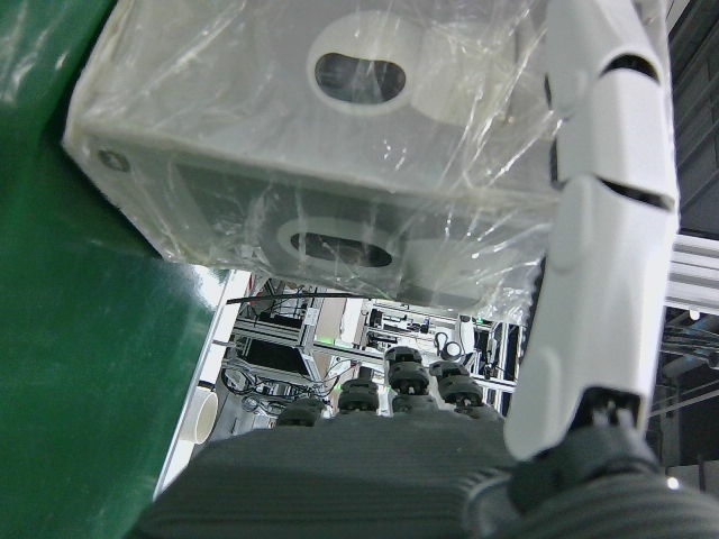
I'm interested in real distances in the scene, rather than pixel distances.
Straight-line distance, the spot at <383, 237> to the spot at <32, 386>?
=> approx. 10.7 cm
How much more remote from the camera is the spot at <207, 245> than the spot at <383, 237>?
=> approx. 3.0 cm
Give me the range from the camera to the spot at <629, 280>.
=> approx. 7.5 cm
Next: depth of the spot at <32, 386> minus depth of the spot at <5, 183>.
=> approx. 2.8 cm
Which is the more faraway one, the spot at <73, 140> or the spot at <444, 257>?
=> the spot at <444, 257>
Distance between the spot at <444, 257> and the spot at <207, 245> please
=> approx. 7.8 cm
